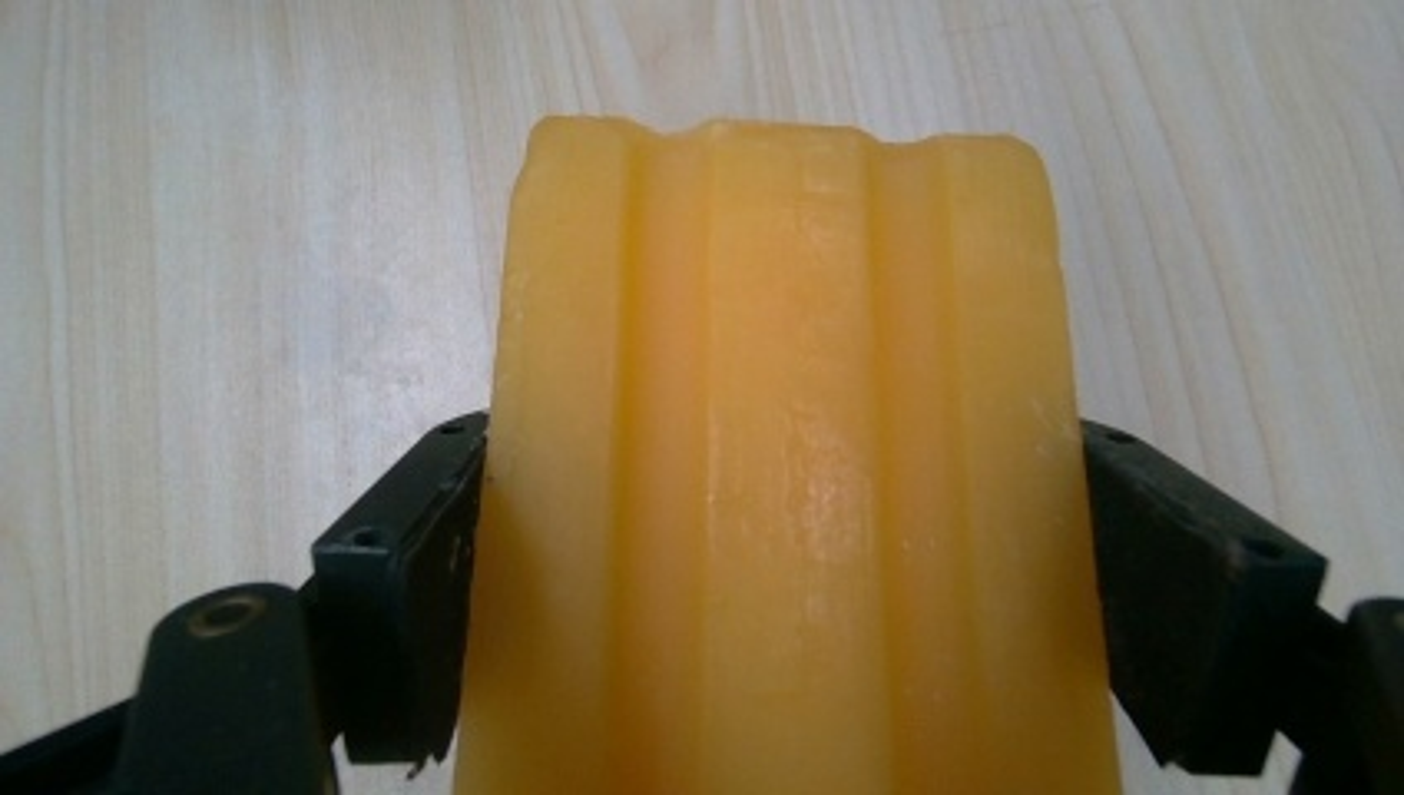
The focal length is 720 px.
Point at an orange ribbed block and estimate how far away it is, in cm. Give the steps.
Location: (786, 581)
Endpoints: (491, 457), (1077, 457)
Size in pixels = 1077 - 491 = 586 px
Actual size ≈ 6.5 cm
Depth = focal length * actual size / size in pixels = 720 * 6.5 / 586 = 8.0 cm
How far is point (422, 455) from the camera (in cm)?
8.0
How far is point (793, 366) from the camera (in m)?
0.080
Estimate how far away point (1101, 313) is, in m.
0.180
